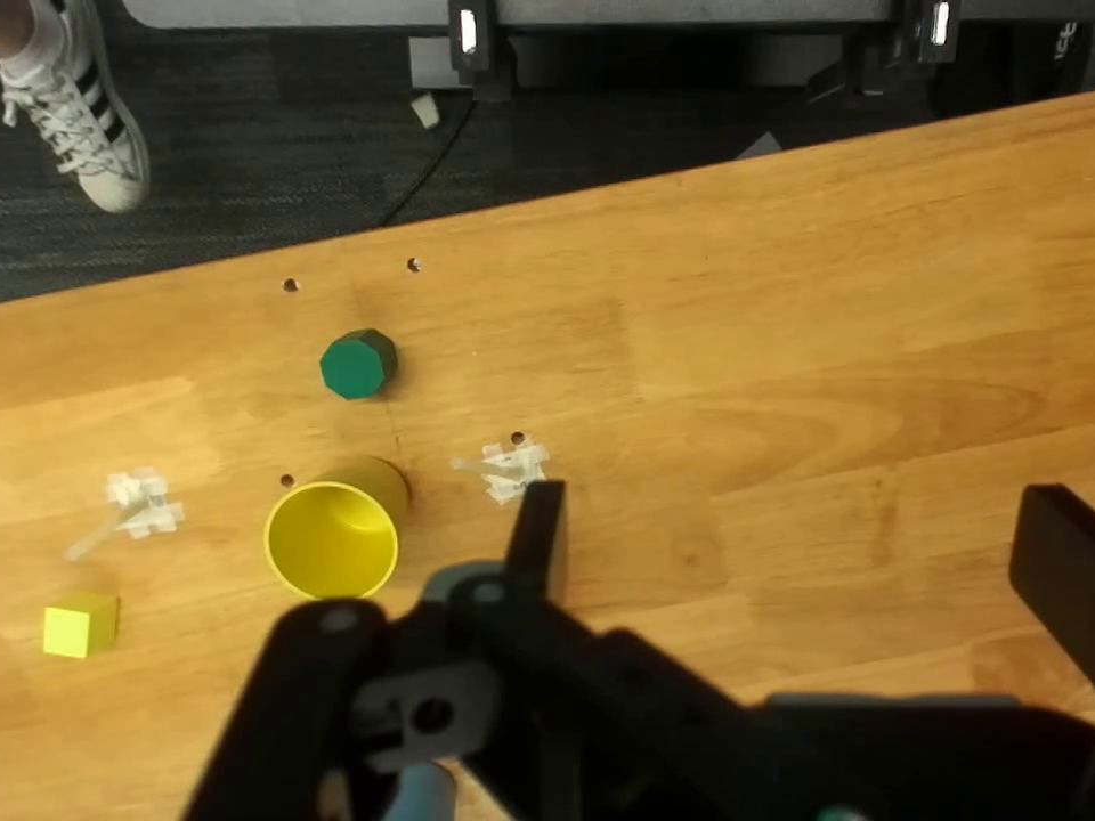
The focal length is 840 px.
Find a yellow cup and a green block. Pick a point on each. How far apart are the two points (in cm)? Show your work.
Yellow cup: pixel (331, 534), depth ≈ 55.7 cm
Green block: pixel (361, 360), depth ≈ 51.1 cm
Difference in the image plane ≈ 11.8 cm
Depth difference = 55.7 - 51.1 = 4.6 cm
Straight-line distance = √(difference in the image plane² + depth difference²) = √(11.8² + 4.6²) = 12.7 cm
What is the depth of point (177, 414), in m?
0.557
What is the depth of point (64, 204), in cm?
120.1
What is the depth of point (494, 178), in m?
1.213
